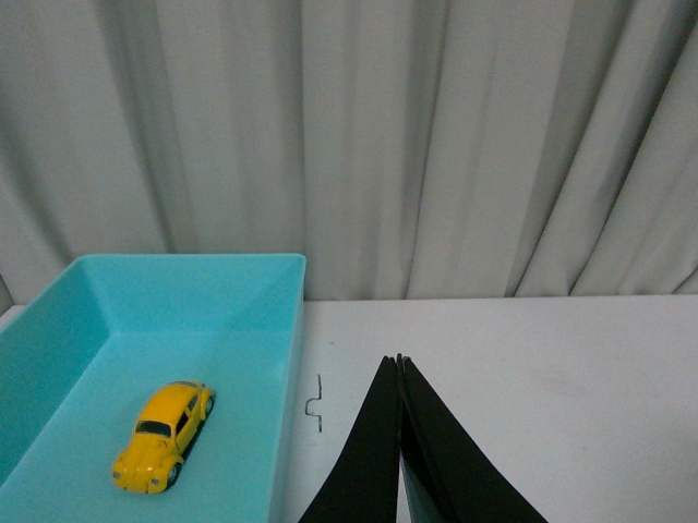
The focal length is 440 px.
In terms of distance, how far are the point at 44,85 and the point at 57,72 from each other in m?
0.02

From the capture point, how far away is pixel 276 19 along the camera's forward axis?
373 mm

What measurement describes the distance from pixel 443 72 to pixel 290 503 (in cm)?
38.4

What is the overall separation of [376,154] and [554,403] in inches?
11.97

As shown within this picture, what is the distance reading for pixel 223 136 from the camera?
41.6 centimetres

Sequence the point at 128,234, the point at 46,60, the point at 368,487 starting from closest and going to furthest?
the point at 368,487, the point at 46,60, the point at 128,234

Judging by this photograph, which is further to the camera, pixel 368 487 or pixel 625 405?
pixel 625 405

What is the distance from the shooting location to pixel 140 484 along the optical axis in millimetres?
318

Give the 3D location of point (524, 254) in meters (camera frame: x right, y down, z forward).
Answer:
(0.213, -0.016, 0.528)

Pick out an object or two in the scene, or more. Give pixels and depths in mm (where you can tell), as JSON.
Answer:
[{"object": "turquoise bin", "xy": [278, 328]}, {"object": "yellow beetle toy", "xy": [161, 435], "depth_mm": 337}]

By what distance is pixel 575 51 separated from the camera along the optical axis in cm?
40.1

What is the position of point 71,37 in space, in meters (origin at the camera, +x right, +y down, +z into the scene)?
(-0.232, -0.193, 0.361)

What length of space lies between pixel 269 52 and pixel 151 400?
12.50 inches

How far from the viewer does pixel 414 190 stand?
471 mm

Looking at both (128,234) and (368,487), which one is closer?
(368,487)

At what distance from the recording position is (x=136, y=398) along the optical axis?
41.8 centimetres

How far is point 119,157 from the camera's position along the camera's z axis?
16.32 inches

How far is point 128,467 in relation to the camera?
321 mm
